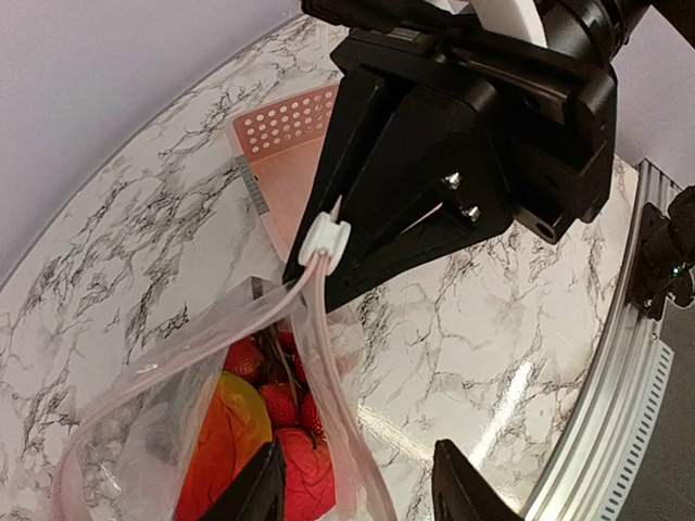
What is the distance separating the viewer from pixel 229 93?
1.682ft

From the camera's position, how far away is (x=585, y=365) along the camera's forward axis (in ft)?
1.195

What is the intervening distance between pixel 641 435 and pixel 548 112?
468 millimetres

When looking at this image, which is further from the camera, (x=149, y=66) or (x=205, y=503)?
(x=149, y=66)

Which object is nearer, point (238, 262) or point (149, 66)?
point (238, 262)

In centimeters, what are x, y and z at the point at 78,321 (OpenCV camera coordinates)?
(-33.9, 6.7, 36.1)

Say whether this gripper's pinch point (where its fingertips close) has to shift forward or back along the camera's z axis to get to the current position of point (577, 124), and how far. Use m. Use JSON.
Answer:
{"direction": "back", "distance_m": 0.020}

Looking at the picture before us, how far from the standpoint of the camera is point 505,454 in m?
0.326

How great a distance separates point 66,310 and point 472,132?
492 mm

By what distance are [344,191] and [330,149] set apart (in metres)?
0.014

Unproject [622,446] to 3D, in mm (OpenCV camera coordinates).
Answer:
(323, 215, 323)

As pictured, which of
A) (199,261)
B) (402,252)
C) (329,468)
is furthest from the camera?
(199,261)

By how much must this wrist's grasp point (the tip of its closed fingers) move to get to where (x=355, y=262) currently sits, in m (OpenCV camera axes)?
(-0.001, -0.055, 0.021)

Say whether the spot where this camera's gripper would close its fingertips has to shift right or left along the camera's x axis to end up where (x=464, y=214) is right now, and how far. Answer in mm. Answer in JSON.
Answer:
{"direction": "right", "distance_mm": 36}

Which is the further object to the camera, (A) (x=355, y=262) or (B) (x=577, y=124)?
(A) (x=355, y=262)

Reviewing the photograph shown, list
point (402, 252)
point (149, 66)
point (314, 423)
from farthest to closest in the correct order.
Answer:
point (149, 66) → point (314, 423) → point (402, 252)

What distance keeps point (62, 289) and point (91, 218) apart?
0.107m

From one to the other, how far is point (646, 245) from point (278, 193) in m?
0.521

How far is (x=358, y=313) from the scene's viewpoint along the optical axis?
0.382 m

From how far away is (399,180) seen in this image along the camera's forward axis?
9.4 centimetres

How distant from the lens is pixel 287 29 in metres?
0.594

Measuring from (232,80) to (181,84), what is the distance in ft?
0.300

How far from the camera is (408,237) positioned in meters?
0.127

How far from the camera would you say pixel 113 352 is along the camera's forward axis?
1.151 feet

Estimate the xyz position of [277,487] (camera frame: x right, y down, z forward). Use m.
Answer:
(-0.020, 0.058, 0.084)

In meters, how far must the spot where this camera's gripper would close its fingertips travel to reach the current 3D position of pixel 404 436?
0.270

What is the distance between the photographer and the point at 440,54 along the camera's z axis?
9.3 cm
